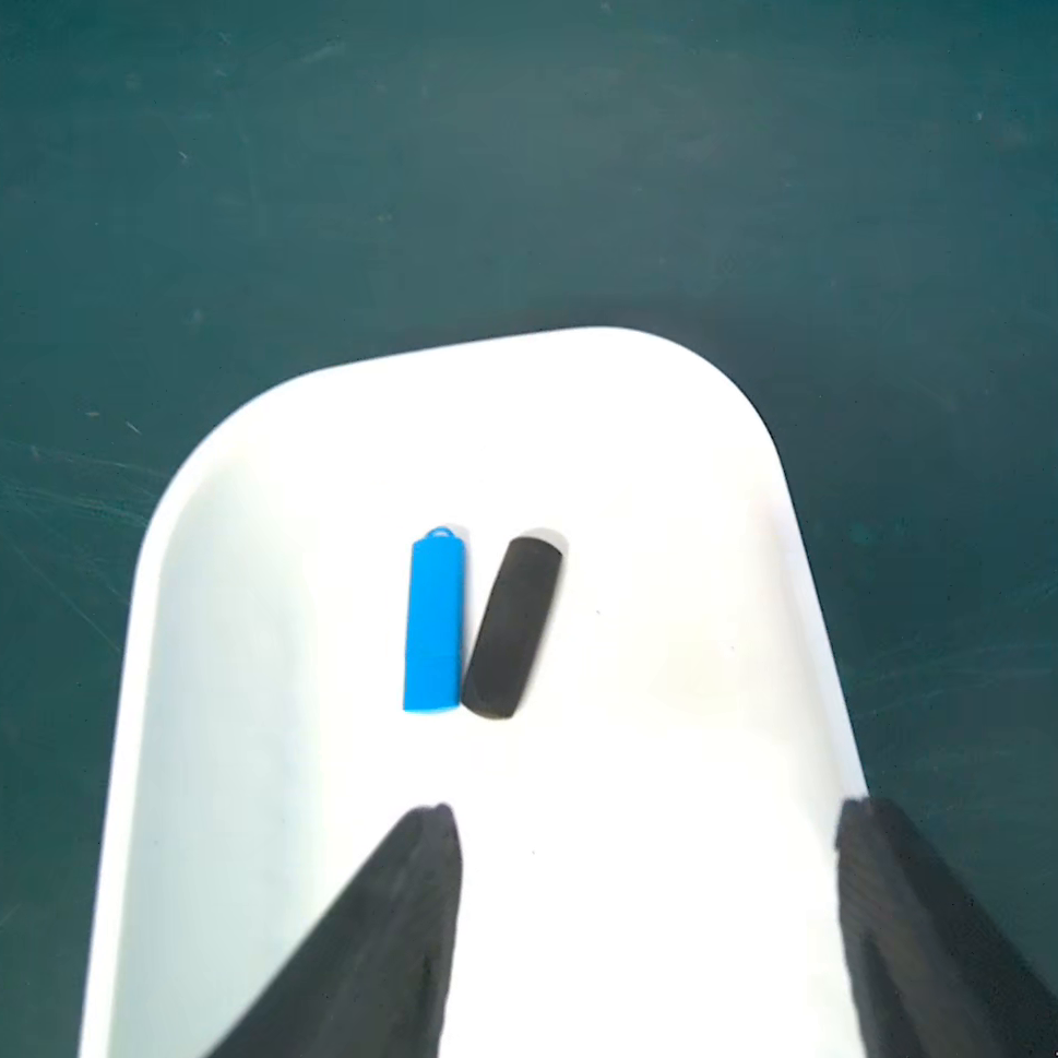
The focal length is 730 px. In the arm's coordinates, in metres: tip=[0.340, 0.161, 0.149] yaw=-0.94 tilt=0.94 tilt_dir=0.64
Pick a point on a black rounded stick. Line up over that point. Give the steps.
Black rounded stick: at (514, 629)
Going straight down, the gripper lands at: (636, 862)
Offset right in the image ≈ -0.040 m
Offset up in the image ≈ 0.062 m
Image right, in the arm's axes = (cos(yaw), sin(yaw)) = (cos(-0.94), sin(-0.94)) = (0.590, -0.808)
Image up, in the arm's axes = (-sin(yaw), cos(yaw)) = (0.808, 0.590)
Move = offset right × image right + offset up × image up = -0.040 × (0.590, -0.808) + 0.062 × (0.808, 0.590) = (0.026, 0.069) m
Goal = tip + move = (0.340, 0.161) + (0.026, 0.069) = (0.366, 0.230) m
Distance to move = √(0.026² + 0.069²) = 0.074 m
Lined up before the move (within 0.02 m)? 0.074 ≥ 0.02, so no
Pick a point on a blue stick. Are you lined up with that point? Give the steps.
Blue stick: at (432, 623)
Going straight down, the gripper lands at: (636, 862)
Offset right in the image ≈ -0.066 m
Offset up in the image ≈ 0.063 m
Image right, in the arm's axes = (cos(yaw), sin(yaw)) = (cos(-0.94), sin(-0.94)) = (0.590, -0.808)
Image up, in the arm's axes = (-sin(yaw), cos(yaw)) = (0.808, 0.590)
Move = offset right × image right + offset up × image up = -0.066 × (0.590, -0.808) + 0.063 × (0.808, 0.590) = (0.012, 0.090) m
Goal = tip + move = (0.340, 0.161) + (0.012, 0.090) = (0.352, 0.251) m
Distance to move = √(0.012² + 0.090²) = 0.091 m
Lined up (within 0.02 m)? 0.091 ≥ 0.02, so no
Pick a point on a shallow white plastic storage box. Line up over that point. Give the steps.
Shallow white plastic storage box: at (220, 613)
Going straight down, the gripper lands at: (636, 862)
Offset right in the image ≈ -0.118 m
Offset up in the image ≈ 0.058 m
Image right, in the arm's axes = (cos(yaw), sin(yaw)) = (cos(-0.94), sin(-0.94)) = (0.590, -0.808)
Image up, in the arm's axes = (-sin(yaw), cos(yaw)) = (0.808, 0.590)
Move = offset right × image right + offset up × image up = -0.118 × (0.590, -0.808) + 0.058 × (0.808, 0.590) = (-0.023, 0.130) m
Goal = tip + move = (0.340, 0.161) + (-0.023, 0.130) = (0.317, 0.291) m
Distance to move = √((-0.023)² + 0.130²) = 0.132 m
Lined up before the move (within 0.02 m)? 0.132 ≥ 0.02, so no
